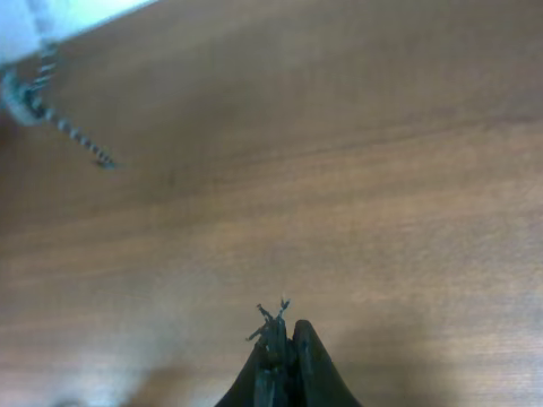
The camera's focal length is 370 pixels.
Measured from the camera, the closer of pixel (309, 70) and pixel (525, 375) is pixel (525, 375).
The depth at pixel (140, 278) is 569 millimetres.
From the camera's viewpoint, the farther of pixel (131, 200) and pixel (230, 360) is pixel (131, 200).
The range from the camera to pixel (184, 356) is 504 millimetres.
Pixel (106, 170) appears at a camera distance of 662 millimetres.
